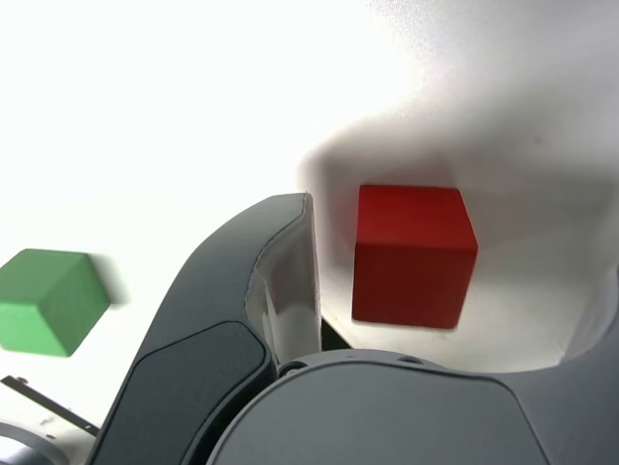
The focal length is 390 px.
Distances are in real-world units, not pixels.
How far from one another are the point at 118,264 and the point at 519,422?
8.23 inches

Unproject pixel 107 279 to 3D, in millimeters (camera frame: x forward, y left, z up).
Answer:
(221, 116, -27)

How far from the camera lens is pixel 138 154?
0.169 metres

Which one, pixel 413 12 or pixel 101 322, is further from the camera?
pixel 101 322

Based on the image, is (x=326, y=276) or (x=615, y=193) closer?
(x=615, y=193)

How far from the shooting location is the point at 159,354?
0.071m

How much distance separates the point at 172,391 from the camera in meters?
0.064

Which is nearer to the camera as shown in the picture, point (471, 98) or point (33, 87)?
point (471, 98)

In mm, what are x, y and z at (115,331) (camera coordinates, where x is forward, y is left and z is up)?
(250, 126, -64)

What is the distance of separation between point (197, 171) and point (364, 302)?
91mm

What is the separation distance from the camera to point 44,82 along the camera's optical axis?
155 millimetres

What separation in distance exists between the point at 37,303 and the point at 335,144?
15.7cm

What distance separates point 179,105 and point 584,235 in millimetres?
173

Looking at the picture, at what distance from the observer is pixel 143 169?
6.80 inches

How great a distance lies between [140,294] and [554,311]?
0.720 feet

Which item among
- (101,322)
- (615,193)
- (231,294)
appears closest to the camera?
(231,294)

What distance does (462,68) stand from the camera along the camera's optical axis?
0.425 ft

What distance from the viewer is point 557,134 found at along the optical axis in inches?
5.41

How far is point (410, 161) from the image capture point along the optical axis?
0.152 meters

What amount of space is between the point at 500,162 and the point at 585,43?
0.144 ft

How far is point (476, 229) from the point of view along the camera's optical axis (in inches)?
6.49

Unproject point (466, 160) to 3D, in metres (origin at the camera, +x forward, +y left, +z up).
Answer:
(0.148, -0.060, 0.028)

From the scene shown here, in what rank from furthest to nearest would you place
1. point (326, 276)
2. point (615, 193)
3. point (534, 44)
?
point (326, 276), point (615, 193), point (534, 44)
